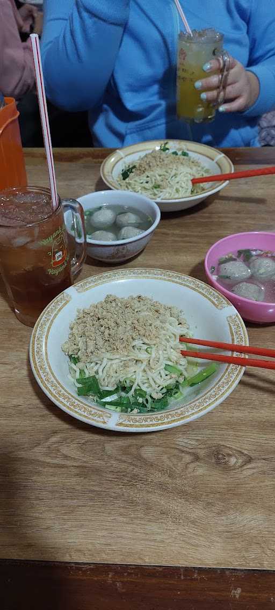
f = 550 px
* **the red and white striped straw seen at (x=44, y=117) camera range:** 18.4 inches.
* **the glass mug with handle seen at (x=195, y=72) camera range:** 31.7 inches.
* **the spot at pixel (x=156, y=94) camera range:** 37.6 inches.
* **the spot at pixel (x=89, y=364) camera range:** 20.0 inches.
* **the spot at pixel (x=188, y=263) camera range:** 25.9 inches.
